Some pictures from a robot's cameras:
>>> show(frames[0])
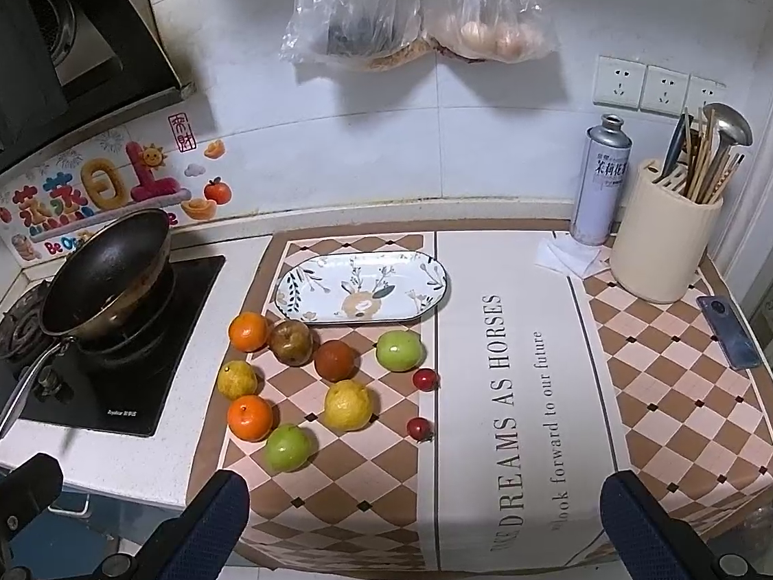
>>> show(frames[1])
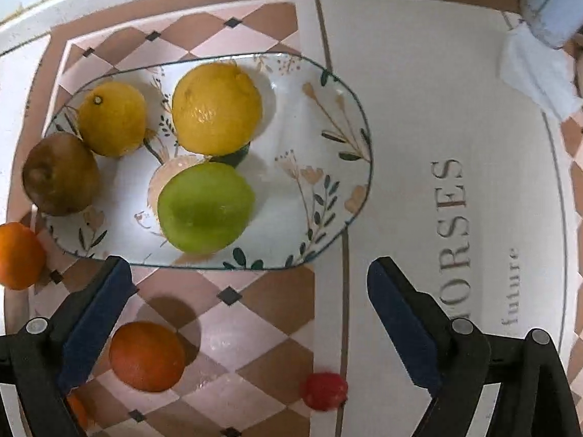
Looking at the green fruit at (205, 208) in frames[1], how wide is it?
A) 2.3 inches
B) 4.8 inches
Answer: A) 2.3 inches
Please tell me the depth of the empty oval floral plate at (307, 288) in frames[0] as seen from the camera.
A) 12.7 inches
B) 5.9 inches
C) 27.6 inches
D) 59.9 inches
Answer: C) 27.6 inches
